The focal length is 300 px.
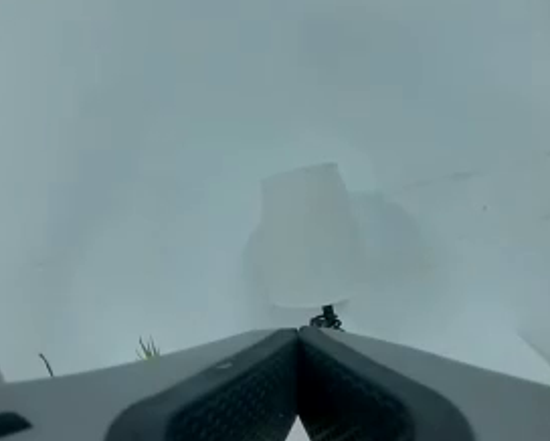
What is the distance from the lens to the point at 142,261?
0.639 metres

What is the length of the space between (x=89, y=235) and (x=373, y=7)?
77.8 cm

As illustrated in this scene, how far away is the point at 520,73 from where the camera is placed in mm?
413

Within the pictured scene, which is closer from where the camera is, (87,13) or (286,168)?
(286,168)

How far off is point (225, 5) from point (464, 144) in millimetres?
541

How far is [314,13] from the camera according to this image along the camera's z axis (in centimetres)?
49.1

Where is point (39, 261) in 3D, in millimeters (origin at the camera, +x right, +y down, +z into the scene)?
(-634, 127, 732)

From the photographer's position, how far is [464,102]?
0.449 m

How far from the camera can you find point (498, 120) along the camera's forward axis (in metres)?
0.437

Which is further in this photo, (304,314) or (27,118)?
(27,118)

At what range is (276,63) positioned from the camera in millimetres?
521

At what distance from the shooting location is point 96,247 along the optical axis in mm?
670

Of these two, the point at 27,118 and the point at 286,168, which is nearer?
the point at 286,168

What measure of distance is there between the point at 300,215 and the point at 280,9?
41.8 cm

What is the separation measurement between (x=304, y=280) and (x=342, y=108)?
12.20 inches

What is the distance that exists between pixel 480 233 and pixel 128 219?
2.284 ft

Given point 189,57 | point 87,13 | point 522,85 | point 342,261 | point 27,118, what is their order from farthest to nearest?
1. point 27,118
2. point 87,13
3. point 189,57
4. point 522,85
5. point 342,261

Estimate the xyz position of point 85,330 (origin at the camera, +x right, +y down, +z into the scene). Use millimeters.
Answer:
(-478, 287, 712)

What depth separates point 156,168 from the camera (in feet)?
1.987

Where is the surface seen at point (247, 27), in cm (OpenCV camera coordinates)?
(-6.0, -37.5, 52.6)

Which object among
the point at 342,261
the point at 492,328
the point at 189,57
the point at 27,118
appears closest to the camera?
the point at 342,261

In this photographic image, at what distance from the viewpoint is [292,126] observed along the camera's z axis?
52.9 centimetres

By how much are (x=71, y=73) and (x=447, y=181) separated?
88.4 cm
